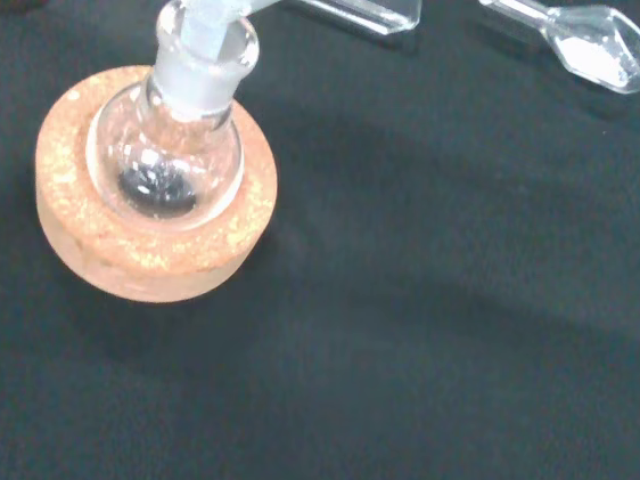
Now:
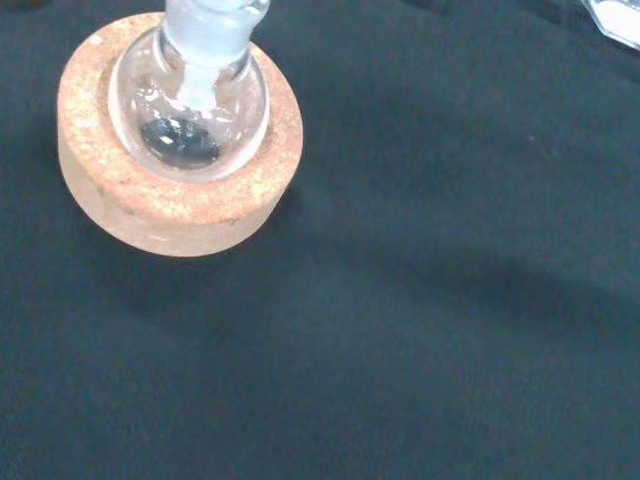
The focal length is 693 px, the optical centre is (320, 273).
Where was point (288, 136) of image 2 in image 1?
[263, 184]
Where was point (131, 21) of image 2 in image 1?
[107, 75]
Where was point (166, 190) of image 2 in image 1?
[144, 242]
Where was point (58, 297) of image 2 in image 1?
[38, 346]
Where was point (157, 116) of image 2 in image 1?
[136, 168]
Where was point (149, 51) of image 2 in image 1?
[128, 106]
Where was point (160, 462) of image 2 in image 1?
out of view
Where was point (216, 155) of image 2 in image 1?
[193, 204]
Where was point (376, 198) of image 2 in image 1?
[349, 239]
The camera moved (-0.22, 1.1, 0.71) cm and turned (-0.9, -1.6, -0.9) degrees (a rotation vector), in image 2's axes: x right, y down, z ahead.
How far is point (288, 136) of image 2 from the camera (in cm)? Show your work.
Match in image 1: (263, 184)
Lens distortion: small
Without the rotation = (263, 184) rotated by (0.9, 1.6, 0.9) degrees = (284, 172)
Parallax in y = 172 − 136 = 36 px
Pixels from centre = 172 − 273 = -101 px
Depth = (focal length × move down − pixels from centre × move ahead) / parallax = (693 × 1.1 − (-101) × 0.71) / 36 = (762.3 − (-71.71)) / 36 = 834.01 / 36 = 23.2 cm
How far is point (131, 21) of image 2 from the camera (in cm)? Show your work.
Match in image 1: (107, 75)
Lens distortion: small
Without the rotation = (107, 75) rotated by (0.9, 1.6, 0.9) degrees = (130, 62)
Parallax in y = 62 − 21 = 41 px
Pixels from centre = 62 − 273 = -211 px
Depth = (focal length × move down − pixels from centre × move ahead) / parallax = (693 × 1.1 − (-211) × 0.71) / 41 = (762.3 − (-149.81)) / 41 = 912.11 / 41 = 22.2 cm
